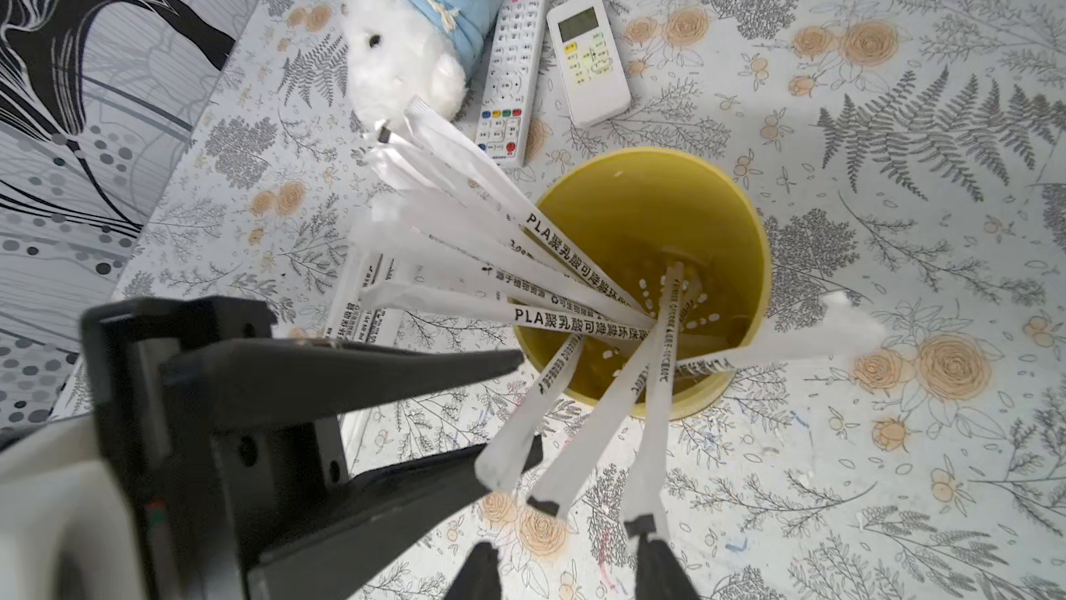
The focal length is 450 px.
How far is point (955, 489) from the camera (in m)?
0.268
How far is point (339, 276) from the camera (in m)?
0.451
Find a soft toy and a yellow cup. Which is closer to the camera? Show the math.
Soft toy: at (420, 15), depth ≈ 38.3 cm
Yellow cup: at (649, 207), depth ≈ 24.8 cm
Depths: 24.8 < 38.3
Closer to the camera: yellow cup
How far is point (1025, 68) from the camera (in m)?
0.314
